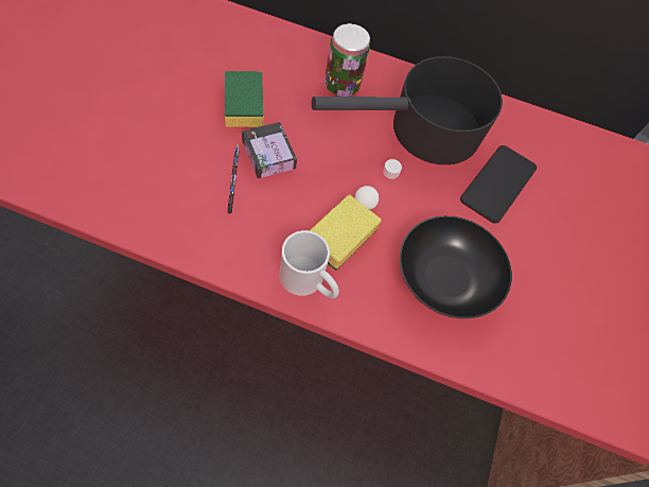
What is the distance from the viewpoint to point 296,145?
983mm

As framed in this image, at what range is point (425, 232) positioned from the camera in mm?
898

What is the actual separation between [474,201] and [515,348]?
25.8cm

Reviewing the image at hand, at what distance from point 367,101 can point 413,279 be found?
297 mm

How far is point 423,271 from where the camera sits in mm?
889

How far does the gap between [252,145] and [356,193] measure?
0.194m

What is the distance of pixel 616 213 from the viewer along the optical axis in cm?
99.3

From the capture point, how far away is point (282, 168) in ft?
3.087

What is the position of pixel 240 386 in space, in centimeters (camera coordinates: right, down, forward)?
(-21.4, 36.4, 140.4)

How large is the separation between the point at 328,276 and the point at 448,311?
0.197 m

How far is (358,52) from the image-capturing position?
0.957m

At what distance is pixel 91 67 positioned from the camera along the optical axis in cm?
101.4

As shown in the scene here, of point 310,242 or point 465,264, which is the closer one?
point 310,242

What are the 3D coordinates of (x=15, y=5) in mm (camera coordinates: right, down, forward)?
(-606, -466, 1066)

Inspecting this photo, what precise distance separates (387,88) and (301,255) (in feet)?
1.332

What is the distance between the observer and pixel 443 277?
0.888 m

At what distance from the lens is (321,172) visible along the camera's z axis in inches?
37.87

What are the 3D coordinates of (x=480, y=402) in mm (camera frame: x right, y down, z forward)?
(406, 413, 1461)

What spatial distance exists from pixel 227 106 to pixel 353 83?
23.6 centimetres
